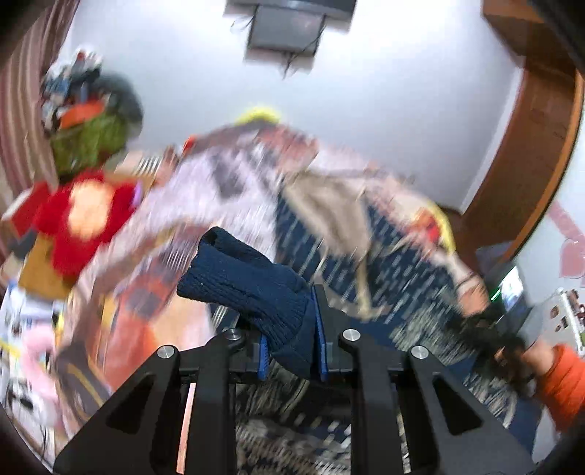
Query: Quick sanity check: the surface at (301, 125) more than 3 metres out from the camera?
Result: No
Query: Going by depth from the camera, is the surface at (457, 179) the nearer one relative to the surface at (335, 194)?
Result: No
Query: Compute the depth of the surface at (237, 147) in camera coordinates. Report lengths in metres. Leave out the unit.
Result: 0.61
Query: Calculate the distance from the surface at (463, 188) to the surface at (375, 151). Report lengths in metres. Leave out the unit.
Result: 1.19
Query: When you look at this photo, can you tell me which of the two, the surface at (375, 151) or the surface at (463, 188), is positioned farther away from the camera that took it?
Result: surface at (463, 188)
